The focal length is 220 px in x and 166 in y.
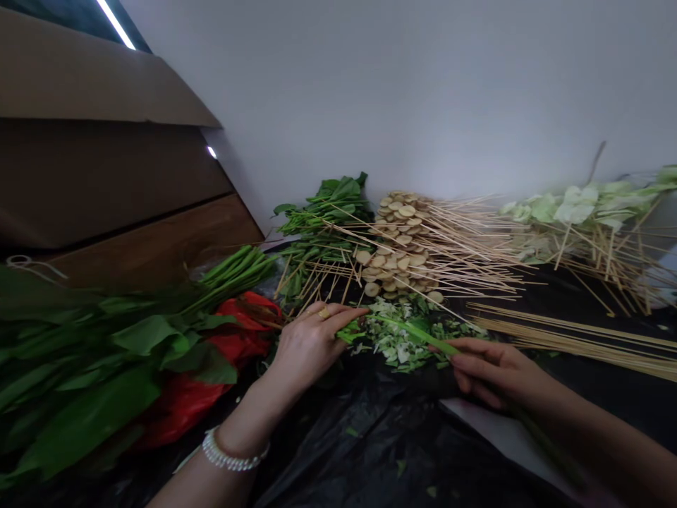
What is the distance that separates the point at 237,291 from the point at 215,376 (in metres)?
0.199

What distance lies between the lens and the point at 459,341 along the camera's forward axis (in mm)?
224

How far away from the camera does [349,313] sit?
272 millimetres

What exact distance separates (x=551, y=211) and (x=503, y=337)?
33.1cm

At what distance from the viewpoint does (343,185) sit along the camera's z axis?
523mm

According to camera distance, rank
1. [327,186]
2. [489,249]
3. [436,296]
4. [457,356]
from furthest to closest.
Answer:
[327,186] > [436,296] > [489,249] > [457,356]

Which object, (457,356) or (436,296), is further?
(436,296)

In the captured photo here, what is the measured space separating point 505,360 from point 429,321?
150 millimetres

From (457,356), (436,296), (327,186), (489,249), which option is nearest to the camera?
(457,356)

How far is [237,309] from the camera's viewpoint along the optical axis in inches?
16.03

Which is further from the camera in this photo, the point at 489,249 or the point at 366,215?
the point at 366,215

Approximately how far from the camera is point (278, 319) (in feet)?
1.268

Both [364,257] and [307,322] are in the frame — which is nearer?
[307,322]

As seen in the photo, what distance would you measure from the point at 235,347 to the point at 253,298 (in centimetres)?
11.5

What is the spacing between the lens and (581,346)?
9.54 inches

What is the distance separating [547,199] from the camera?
35.8 centimetres

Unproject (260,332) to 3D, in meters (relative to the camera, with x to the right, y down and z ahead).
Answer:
(-0.116, 0.163, 0.378)

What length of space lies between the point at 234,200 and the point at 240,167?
112 mm

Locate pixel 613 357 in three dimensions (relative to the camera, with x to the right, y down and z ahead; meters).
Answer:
(0.366, 0.186, 0.216)

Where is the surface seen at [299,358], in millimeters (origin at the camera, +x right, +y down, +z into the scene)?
(-37, 142, 238)

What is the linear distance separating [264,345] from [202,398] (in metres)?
0.090

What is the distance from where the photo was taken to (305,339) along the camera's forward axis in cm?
24.3

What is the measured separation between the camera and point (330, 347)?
0.247 m
